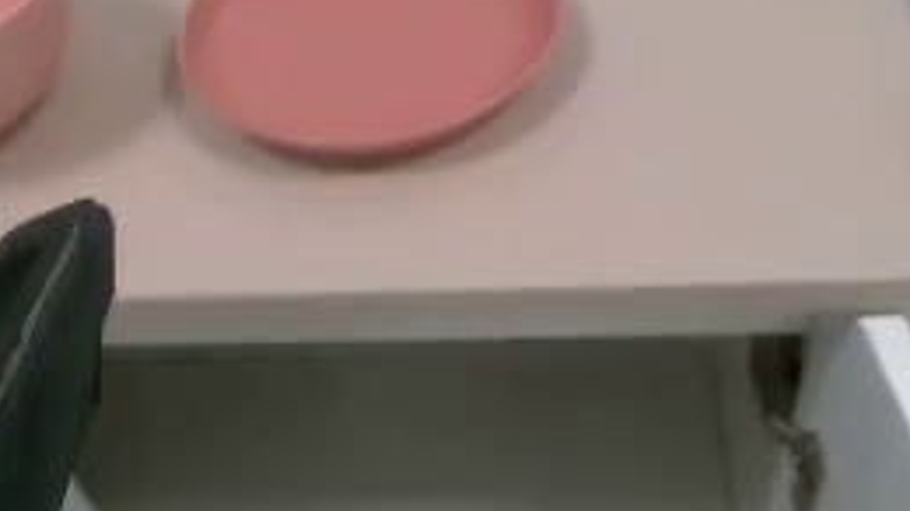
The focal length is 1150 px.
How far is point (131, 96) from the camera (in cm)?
53.3
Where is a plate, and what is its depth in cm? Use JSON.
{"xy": [369, 33], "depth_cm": 55.8}
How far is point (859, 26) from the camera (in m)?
0.546
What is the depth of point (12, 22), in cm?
45.5
